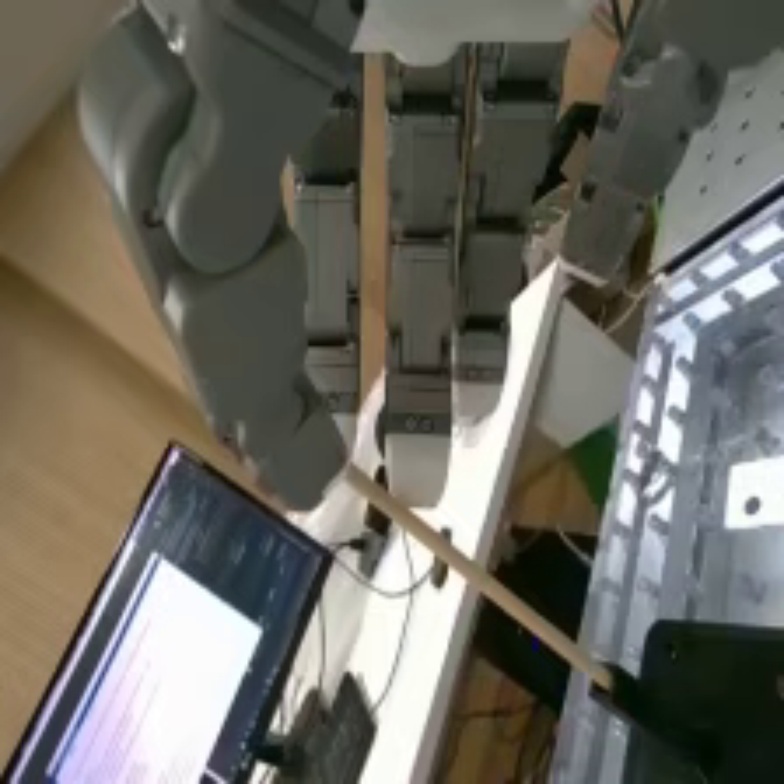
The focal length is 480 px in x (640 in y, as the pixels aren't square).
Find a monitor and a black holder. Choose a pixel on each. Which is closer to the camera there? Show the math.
Monitor: pixel (176, 666), depth ≈ 77.4 cm
Black holder: pixel (705, 705), depth ≈ 17.1 cm
Comparison: 17.1 < 77.4
Answer: black holder
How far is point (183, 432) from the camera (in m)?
2.44
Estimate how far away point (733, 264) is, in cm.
26.6
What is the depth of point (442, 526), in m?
0.67
